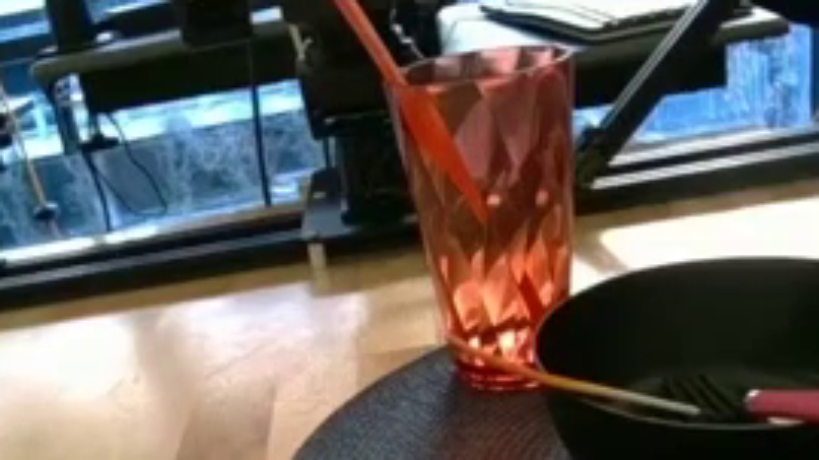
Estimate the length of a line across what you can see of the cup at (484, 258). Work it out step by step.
Real size ≈ 17.4 cm
Edges: (484, 50), (484, 388)
Apparent size = 388 - 50 = 338 px
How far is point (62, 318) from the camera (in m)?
0.78
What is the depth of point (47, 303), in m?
0.82
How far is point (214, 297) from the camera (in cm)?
76.0
